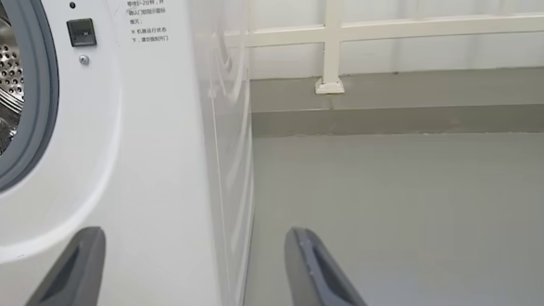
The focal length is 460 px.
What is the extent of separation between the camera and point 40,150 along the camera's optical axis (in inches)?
15.85

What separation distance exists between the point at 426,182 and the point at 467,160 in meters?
0.13

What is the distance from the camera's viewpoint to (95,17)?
1.106 ft

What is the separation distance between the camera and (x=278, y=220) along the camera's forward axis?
866 mm

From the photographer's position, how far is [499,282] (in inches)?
28.75

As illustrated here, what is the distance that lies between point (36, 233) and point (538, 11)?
3.884 ft

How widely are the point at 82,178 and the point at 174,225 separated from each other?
10.0 centimetres

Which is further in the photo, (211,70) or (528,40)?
(528,40)

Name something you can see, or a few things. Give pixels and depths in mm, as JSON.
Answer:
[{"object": "white railing", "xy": [467, 24], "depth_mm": 1166}, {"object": "low grey kerb", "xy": [513, 111], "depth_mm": 1128}]

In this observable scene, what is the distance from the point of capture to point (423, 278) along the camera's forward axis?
73.9 centimetres

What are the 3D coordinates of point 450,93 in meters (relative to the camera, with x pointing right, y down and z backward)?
(0.412, -0.140, -1.193)

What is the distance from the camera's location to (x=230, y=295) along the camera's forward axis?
0.52 meters

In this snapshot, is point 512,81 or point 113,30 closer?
point 113,30

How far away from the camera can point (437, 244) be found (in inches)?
31.74

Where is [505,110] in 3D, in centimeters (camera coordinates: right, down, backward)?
(50.4, -9.2, -112.9)

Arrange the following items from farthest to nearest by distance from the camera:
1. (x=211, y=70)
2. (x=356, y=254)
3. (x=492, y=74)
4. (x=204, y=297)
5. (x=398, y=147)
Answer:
1. (x=492, y=74)
2. (x=398, y=147)
3. (x=356, y=254)
4. (x=204, y=297)
5. (x=211, y=70)

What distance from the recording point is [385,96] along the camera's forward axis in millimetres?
1191

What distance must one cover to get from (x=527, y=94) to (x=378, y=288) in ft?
2.29
